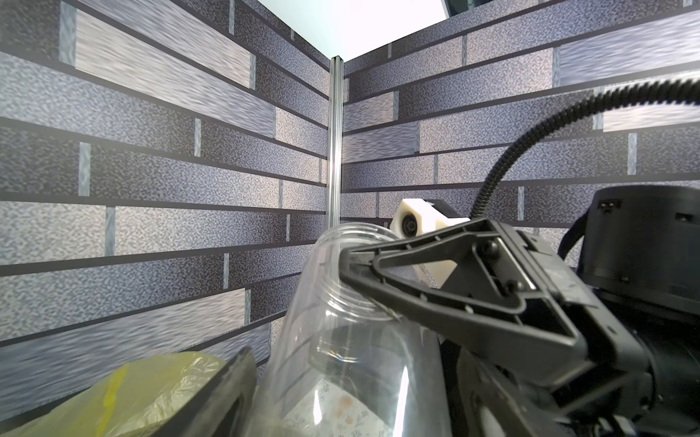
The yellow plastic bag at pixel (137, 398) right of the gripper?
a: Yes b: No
b
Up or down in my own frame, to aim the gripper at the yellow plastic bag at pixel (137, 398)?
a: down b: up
a
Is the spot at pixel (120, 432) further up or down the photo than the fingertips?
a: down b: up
a
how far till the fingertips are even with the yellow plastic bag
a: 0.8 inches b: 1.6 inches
b
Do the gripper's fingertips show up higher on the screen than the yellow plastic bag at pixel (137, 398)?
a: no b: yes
b
